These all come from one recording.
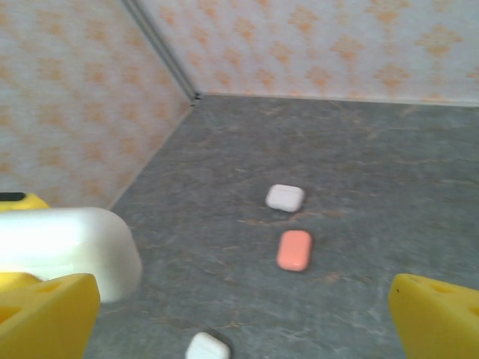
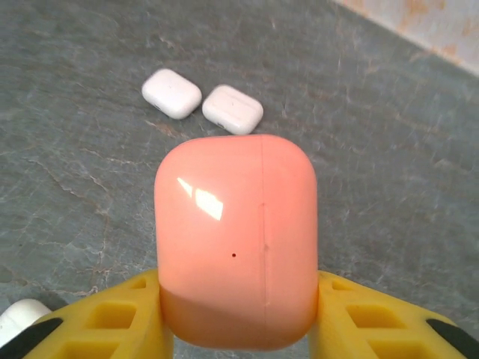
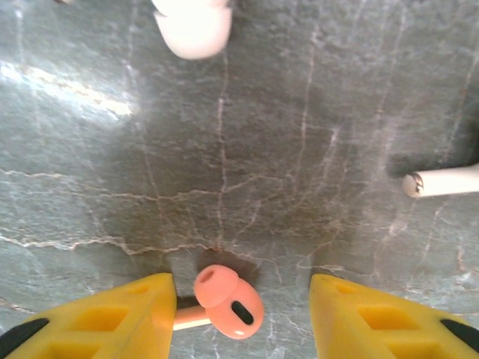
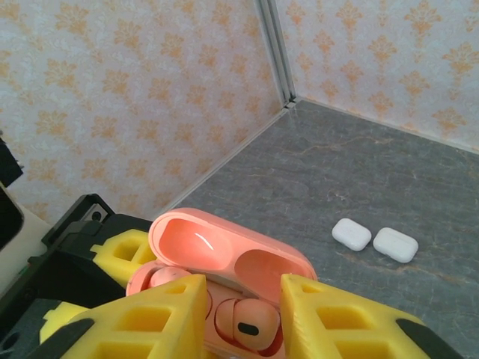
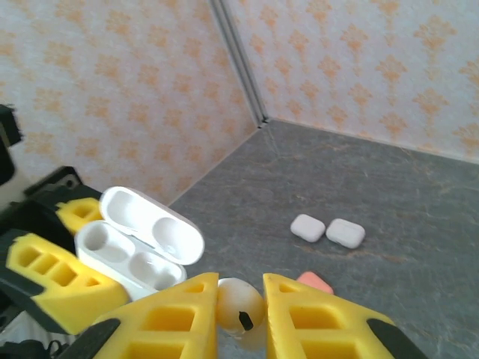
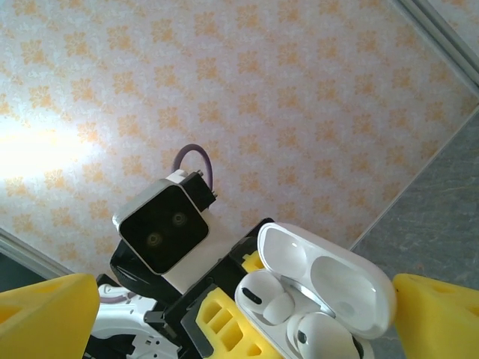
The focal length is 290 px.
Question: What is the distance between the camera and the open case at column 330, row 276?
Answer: Around 3.8 in.

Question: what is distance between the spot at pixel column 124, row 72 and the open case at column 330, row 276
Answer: They're about 26.9 in apart.

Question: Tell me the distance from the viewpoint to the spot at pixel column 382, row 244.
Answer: It's about 24.8 in away.

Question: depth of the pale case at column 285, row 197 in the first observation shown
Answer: I'd estimate 18.9 in.

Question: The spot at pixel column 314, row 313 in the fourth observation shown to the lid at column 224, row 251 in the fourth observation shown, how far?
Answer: Straight line: 1.6 in.

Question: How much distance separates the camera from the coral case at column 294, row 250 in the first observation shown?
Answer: Approximately 16.5 in.

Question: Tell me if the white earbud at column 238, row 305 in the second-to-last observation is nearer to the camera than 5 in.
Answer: Yes.

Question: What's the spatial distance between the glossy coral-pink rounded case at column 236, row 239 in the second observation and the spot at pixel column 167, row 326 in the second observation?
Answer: Close to 1.2 in.

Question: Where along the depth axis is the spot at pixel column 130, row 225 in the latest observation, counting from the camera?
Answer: Roughly 6.1 in from the viewpoint.

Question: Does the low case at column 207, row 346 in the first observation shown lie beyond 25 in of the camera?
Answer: No.

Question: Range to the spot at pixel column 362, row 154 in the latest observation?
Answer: Its depth is about 29.0 in.

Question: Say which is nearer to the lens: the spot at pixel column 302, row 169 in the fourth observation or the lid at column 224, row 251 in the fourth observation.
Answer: I'd say the lid at column 224, row 251 in the fourth observation.

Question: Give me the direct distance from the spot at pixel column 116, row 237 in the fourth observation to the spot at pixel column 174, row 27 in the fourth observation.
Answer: It's about 23.6 in.

